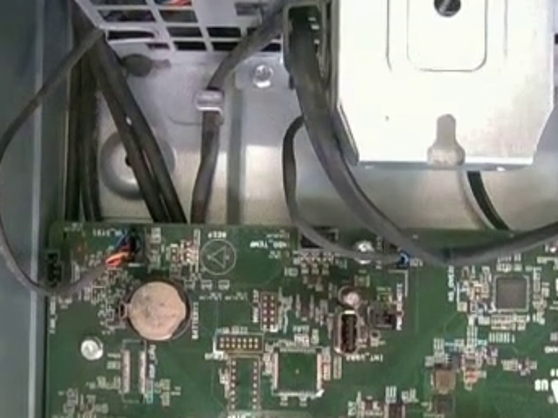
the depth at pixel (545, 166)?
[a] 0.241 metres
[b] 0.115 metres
a
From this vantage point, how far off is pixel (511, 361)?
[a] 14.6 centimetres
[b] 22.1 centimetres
b
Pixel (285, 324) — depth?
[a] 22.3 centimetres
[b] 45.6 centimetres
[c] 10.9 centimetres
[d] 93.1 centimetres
a
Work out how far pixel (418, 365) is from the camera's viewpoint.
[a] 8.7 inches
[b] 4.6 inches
a
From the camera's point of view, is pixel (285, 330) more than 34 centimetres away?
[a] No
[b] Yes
a
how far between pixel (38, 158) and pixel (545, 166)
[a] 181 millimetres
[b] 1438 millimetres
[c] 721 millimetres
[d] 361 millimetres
a
